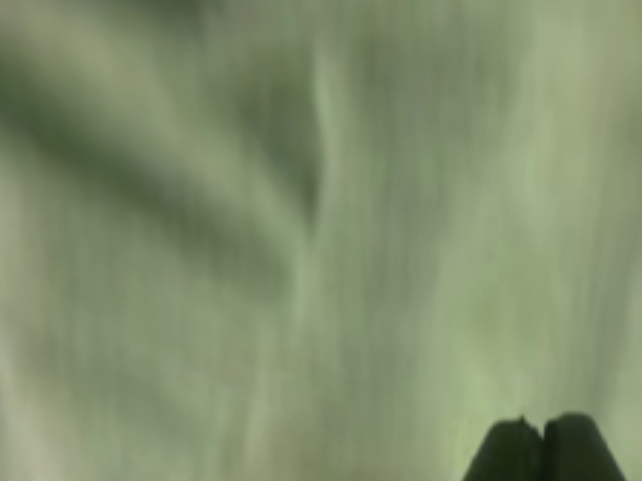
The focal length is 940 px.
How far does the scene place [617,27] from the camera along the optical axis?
0.193m

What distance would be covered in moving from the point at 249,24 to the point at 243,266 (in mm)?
59

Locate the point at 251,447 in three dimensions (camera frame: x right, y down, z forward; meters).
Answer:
(-0.016, 0.051, 0.250)

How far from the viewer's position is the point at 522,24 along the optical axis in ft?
0.662

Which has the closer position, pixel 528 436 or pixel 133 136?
pixel 528 436

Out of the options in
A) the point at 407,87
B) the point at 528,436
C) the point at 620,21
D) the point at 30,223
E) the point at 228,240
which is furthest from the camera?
the point at 30,223

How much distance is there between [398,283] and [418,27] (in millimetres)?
61

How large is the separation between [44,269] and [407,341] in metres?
0.099

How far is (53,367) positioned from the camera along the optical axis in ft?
0.881

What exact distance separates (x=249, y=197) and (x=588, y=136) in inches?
3.33

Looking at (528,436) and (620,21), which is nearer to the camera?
(528,436)

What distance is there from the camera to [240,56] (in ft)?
0.756

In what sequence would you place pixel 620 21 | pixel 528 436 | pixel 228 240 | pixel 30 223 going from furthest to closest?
pixel 30 223
pixel 228 240
pixel 620 21
pixel 528 436

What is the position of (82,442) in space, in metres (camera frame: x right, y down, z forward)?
(-0.060, 0.052, 0.270)

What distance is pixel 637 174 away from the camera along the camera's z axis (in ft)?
0.649

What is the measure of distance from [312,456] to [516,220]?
0.080 metres

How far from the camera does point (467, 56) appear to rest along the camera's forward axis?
0.208 meters

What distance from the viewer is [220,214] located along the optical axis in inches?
9.47

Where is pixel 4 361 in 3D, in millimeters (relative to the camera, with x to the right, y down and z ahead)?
(-81, 31, 275)

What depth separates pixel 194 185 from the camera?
0.794 feet

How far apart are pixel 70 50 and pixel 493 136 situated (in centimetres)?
11.0

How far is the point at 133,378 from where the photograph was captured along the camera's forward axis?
0.260 metres

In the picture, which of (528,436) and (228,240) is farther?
(228,240)
